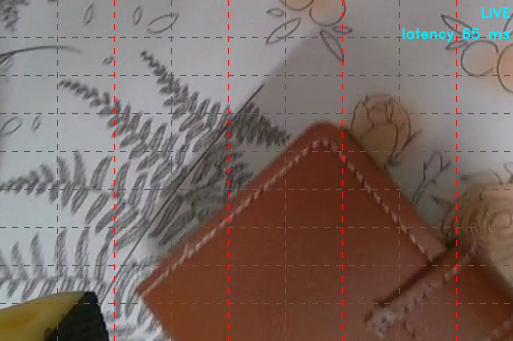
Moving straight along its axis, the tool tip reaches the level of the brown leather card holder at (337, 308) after 29 mm.
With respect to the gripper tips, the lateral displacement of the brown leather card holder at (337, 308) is 5 mm right.
